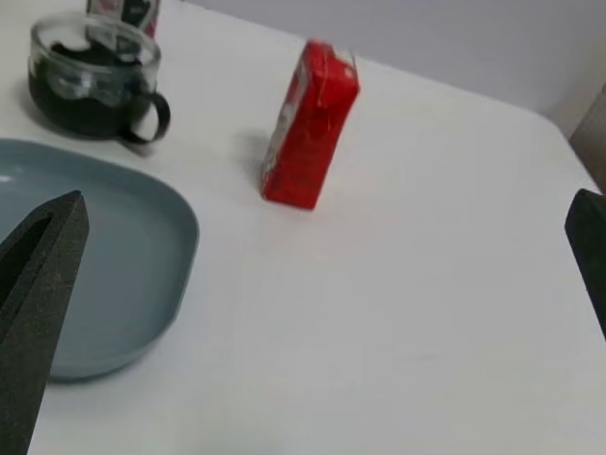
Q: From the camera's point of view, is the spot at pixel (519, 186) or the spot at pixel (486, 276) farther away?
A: the spot at pixel (519, 186)
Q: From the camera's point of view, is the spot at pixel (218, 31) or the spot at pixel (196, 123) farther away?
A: the spot at pixel (218, 31)
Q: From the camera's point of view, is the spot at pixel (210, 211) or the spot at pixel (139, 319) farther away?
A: the spot at pixel (210, 211)
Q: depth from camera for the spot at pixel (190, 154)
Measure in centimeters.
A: ~40.1 centimetres
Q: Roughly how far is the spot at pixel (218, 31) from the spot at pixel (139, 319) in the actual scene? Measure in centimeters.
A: ~38.5 centimetres
